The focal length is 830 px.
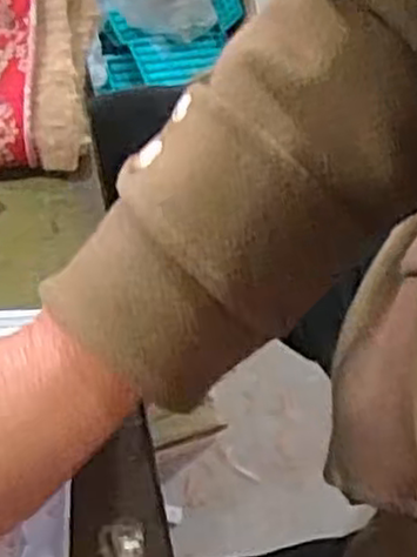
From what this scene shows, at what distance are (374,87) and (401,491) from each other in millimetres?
193

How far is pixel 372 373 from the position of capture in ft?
1.410

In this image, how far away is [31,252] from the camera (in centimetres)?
40.4

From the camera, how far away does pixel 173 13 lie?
38.69 inches

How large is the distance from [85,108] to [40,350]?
0.170 meters

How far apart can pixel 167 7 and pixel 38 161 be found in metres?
0.622

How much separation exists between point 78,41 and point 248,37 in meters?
0.158

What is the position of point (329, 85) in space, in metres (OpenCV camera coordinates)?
(0.044, -0.070, 0.296)

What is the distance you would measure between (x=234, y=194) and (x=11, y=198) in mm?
172

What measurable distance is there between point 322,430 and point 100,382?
0.788 meters

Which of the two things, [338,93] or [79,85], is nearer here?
[338,93]

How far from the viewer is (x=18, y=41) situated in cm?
43.6

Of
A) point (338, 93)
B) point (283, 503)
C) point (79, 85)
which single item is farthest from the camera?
point (283, 503)

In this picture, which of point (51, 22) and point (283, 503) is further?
point (283, 503)

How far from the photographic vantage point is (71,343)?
29.3cm

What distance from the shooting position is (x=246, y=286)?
11.69 inches

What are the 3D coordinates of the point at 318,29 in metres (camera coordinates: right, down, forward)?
(0.040, -0.091, 0.297)

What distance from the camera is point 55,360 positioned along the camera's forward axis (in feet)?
0.961

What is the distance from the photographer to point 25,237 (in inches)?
16.06

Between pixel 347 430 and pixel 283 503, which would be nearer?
pixel 347 430

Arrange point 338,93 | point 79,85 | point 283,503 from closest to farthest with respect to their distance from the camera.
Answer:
1. point 338,93
2. point 79,85
3. point 283,503

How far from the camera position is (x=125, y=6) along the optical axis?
947 millimetres

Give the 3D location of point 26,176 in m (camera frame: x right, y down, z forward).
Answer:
(-0.094, -0.052, 0.419)
